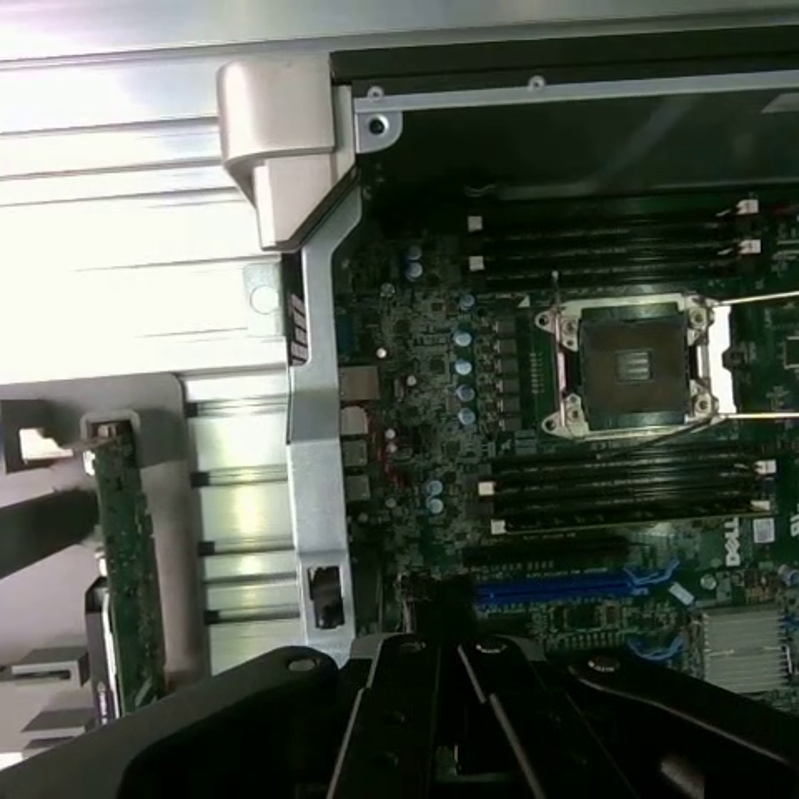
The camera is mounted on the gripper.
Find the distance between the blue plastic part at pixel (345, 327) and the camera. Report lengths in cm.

Around 34.6 cm.

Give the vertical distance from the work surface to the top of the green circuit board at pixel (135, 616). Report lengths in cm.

Its top is 7.5 cm up.

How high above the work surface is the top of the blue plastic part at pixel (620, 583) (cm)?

Its top is 1.8 cm up.

